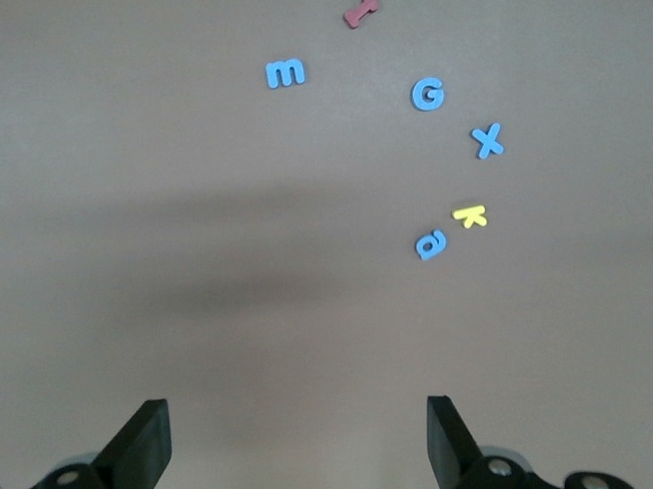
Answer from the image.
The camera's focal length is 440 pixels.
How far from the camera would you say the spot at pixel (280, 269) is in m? 0.49 m
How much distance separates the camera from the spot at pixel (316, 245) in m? 0.48 m
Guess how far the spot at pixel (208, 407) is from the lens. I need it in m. 0.53 m
